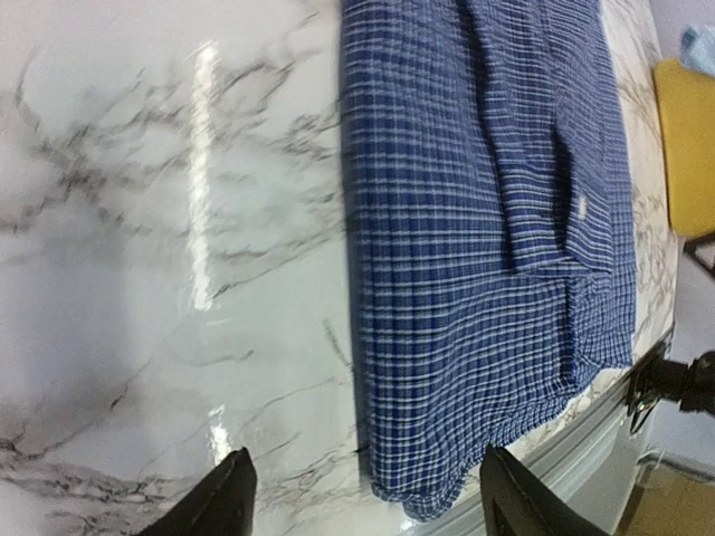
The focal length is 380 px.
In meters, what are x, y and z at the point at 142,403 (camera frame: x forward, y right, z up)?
(0.105, -0.073, -0.042)

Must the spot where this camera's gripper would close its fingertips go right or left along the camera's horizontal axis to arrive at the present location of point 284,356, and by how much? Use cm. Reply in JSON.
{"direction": "left", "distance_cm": 3.0}

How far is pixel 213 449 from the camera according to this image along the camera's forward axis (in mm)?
119

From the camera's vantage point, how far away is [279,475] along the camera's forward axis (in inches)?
5.31

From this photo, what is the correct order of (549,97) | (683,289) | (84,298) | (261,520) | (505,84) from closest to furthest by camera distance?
1. (84,298)
2. (261,520)
3. (505,84)
4. (549,97)
5. (683,289)

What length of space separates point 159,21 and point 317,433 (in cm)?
16.4

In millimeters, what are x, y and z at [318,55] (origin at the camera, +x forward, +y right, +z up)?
(126, -17, 84)

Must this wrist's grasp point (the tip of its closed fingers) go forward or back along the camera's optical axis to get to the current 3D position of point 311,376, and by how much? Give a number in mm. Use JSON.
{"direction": "forward", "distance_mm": 46}

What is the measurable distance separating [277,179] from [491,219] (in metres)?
0.09

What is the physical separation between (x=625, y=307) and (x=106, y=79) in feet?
1.23

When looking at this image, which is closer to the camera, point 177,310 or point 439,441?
point 177,310

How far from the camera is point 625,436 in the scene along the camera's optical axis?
1.435 feet

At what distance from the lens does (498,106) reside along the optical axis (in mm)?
162

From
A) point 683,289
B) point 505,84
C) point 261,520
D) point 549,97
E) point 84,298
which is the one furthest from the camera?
point 683,289

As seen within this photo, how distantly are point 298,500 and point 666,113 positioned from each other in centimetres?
64.0

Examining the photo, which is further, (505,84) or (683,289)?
(683,289)

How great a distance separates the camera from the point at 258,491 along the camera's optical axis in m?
0.13

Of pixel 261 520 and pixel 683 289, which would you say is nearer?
pixel 261 520

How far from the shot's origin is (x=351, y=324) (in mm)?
147

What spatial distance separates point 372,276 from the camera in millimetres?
137

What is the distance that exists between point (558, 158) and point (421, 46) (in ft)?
0.33

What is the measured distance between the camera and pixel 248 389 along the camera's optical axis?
0.12m

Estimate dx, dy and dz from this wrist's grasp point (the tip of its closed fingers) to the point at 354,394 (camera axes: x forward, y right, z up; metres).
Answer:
(0.059, -0.005, 0.004)

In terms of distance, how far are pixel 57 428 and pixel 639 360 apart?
57.6 centimetres

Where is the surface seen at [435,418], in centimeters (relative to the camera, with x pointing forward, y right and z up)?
(15.0, 3.0, -6.0)

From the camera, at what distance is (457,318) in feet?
0.49

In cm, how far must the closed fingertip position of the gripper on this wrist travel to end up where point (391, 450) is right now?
5.6
